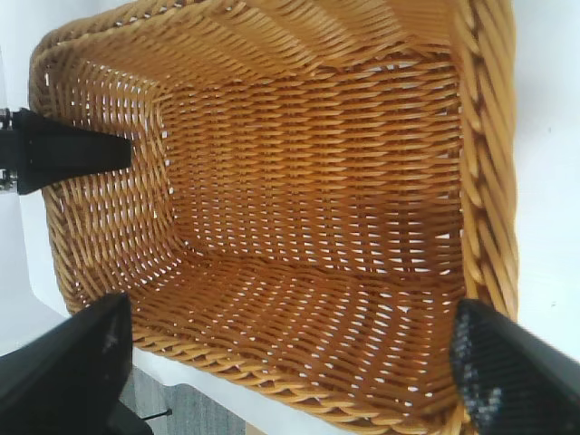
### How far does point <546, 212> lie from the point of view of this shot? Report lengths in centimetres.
24.1 cm.

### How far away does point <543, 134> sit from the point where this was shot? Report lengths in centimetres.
23.7 cm.

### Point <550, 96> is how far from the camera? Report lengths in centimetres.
23.3 cm.

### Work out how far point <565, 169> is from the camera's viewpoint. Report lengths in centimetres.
23.3 cm.

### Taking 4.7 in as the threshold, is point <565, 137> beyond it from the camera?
Yes.

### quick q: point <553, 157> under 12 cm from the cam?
No.

